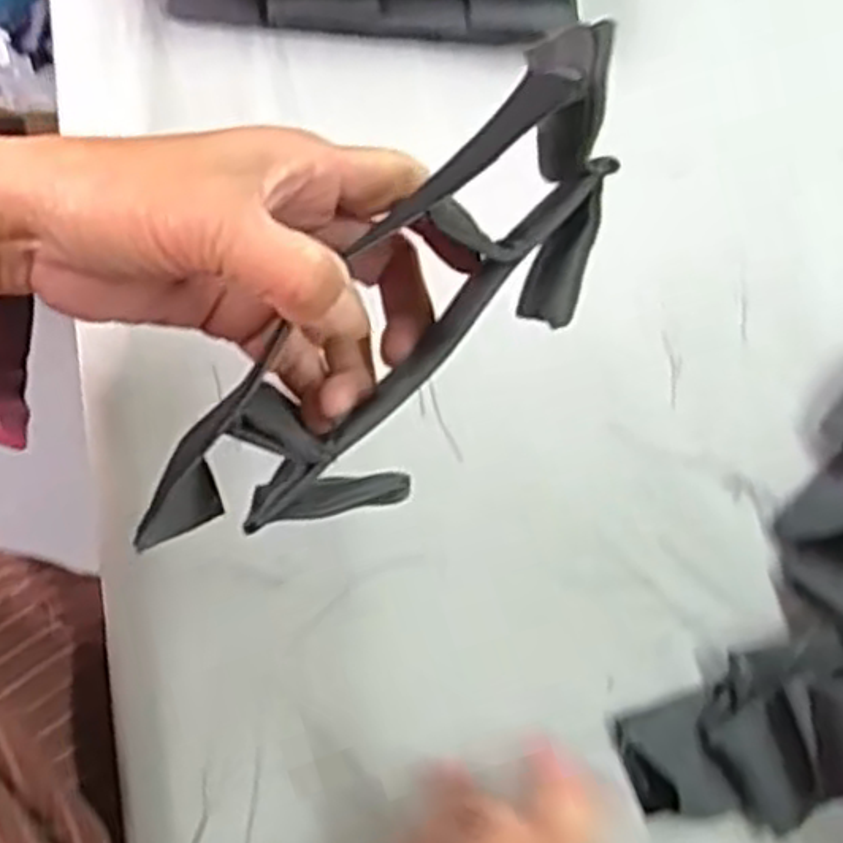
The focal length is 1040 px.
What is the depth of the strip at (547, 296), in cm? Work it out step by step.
Opposite edges: (614, 29), (138, 549)
Actual size ≈ 21.2 cm
Size in the image = √((614 − 138)² + (549 − 29)²) = 705 px
Distance from the camera = focal length × actual size / size in the image = 1040 × 21.2 / 705 = 31.3 cm
